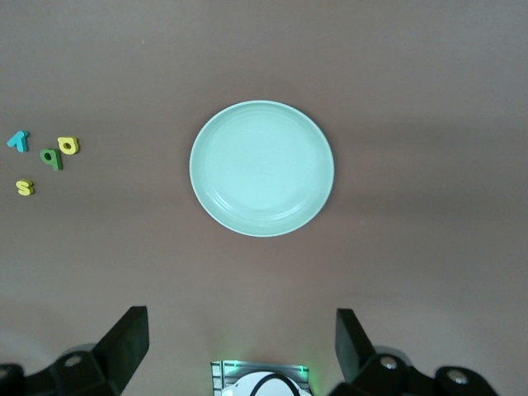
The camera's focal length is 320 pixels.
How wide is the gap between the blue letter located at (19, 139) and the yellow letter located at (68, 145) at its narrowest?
approx. 4.4 cm

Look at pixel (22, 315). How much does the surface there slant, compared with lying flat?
approx. 0°

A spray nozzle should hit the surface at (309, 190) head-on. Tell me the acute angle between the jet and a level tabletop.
approx. 68°

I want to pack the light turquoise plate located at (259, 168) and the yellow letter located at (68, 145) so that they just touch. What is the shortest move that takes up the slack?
approx. 17.2 cm

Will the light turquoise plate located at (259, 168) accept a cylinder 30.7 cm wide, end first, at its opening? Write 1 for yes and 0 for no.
0

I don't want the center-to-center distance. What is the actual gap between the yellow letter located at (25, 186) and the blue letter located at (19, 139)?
approx. 4.6 cm

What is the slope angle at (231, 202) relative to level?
approx. 8°

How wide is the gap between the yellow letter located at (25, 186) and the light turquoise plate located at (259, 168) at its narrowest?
approx. 26.1 cm

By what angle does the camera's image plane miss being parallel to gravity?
approx. 65°

